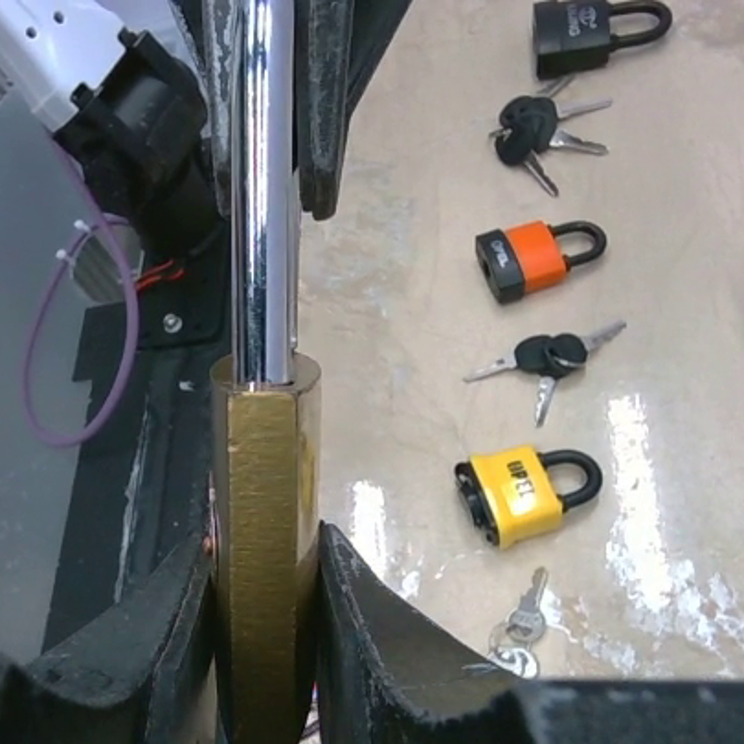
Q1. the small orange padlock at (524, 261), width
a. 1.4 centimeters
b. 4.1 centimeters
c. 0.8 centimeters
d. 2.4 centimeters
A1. b

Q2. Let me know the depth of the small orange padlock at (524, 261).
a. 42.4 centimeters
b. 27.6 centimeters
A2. a

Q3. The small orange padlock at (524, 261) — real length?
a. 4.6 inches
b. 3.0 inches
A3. b

